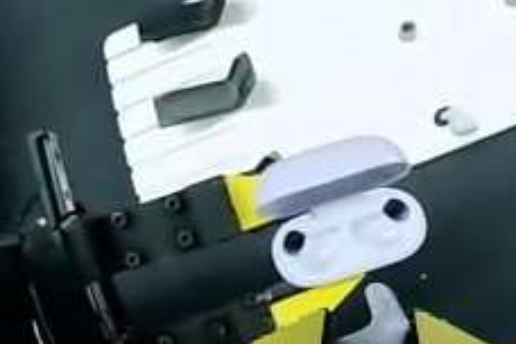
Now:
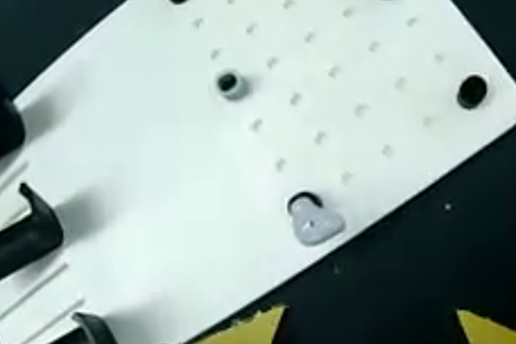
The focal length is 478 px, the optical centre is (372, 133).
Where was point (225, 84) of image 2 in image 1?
[405, 28]
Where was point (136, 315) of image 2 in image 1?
hidden
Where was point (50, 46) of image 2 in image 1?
out of view
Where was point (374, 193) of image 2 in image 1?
[485, 120]
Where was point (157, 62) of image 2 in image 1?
[349, 0]
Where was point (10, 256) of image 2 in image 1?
[197, 106]
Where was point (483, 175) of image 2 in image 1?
out of view
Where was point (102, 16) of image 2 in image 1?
out of view
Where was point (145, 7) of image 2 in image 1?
out of view
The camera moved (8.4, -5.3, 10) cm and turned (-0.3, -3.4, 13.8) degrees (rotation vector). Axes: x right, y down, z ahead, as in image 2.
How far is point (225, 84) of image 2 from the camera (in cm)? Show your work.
Same point in image 1: (405, 28)
Lens distortion: too large to triangulate
Depth ≈ 19.4 cm
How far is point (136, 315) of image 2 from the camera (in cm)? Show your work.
Same point in image 1: hidden, so can't triangulate
Depth ≈ 18.8 cm
